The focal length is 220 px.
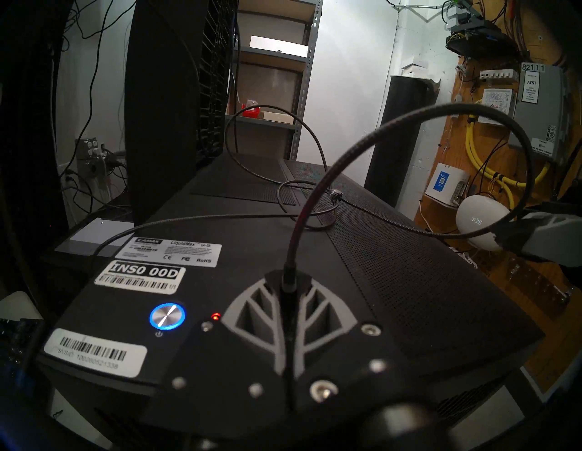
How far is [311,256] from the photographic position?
0.182m

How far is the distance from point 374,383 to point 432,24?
2117 millimetres

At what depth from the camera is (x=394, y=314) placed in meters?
0.133

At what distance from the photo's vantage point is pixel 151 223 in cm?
18.0

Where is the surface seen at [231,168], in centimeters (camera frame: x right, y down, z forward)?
(-11.6, -11.1, 43.5)

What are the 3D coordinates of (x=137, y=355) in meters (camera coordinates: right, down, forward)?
(-0.065, 0.057, 0.082)

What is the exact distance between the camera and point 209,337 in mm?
76

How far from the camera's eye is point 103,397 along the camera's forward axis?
0.066 metres

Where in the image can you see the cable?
(349, 154)

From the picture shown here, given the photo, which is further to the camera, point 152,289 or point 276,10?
point 276,10

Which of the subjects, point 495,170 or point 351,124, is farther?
point 351,124

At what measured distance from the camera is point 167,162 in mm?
399

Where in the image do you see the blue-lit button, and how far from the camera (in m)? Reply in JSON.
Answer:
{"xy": [167, 316], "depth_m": 0.106}

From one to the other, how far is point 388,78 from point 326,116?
0.552 m

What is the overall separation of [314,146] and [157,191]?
1425 mm

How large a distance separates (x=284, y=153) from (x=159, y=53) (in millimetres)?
1372

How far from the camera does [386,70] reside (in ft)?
4.839

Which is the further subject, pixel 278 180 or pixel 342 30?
pixel 342 30

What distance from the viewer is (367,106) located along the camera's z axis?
5.166 ft
